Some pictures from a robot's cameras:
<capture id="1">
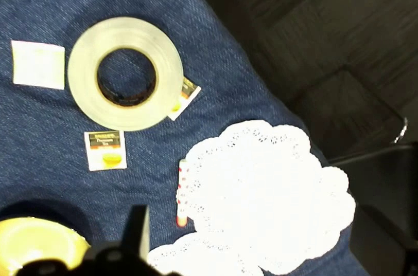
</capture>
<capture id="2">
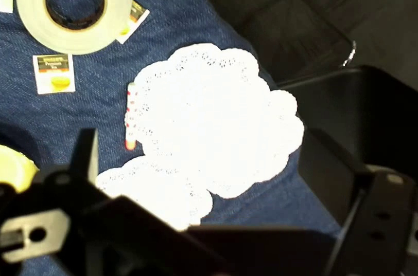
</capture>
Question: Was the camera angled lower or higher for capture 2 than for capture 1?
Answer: lower

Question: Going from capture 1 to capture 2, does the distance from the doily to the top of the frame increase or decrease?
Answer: decrease

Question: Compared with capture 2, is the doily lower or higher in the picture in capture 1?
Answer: lower

